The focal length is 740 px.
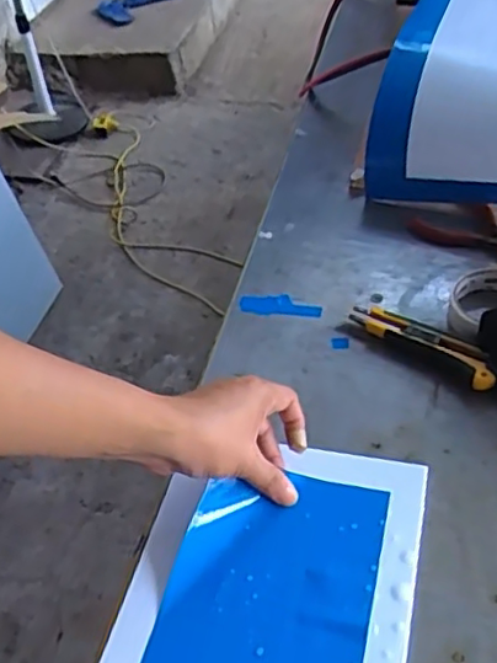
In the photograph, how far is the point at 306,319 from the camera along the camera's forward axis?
2.381 feet

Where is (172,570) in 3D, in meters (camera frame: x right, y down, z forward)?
(-0.054, 0.170, 0.522)

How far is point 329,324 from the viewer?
0.718 meters

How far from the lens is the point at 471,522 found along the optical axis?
21.76 inches

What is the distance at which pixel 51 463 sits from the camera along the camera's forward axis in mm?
1564

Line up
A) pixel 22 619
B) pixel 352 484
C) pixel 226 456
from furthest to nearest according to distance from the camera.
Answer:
pixel 22 619, pixel 352 484, pixel 226 456

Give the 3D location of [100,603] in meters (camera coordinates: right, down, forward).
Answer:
(-0.265, 0.486, 1.310)

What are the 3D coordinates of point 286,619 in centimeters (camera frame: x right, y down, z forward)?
(2.6, 19.9, 50.5)

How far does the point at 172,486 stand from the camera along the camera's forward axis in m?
0.566

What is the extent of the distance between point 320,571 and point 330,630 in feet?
0.144

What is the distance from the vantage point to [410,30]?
0.957 meters

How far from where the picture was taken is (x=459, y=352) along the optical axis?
655 mm

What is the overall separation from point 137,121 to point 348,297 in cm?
197.5

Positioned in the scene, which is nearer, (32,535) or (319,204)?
(319,204)

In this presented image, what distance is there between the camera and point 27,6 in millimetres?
2267

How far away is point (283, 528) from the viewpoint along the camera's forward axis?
55.7 cm

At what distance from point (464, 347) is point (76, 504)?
40.27 inches

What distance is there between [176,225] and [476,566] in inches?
67.74

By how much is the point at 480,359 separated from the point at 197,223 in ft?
5.032

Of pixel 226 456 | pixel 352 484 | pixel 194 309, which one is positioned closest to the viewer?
pixel 226 456

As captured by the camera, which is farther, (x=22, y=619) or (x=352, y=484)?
(x=22, y=619)

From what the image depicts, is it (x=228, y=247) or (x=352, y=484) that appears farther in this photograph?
(x=228, y=247)

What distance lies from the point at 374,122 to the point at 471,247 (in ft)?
0.744
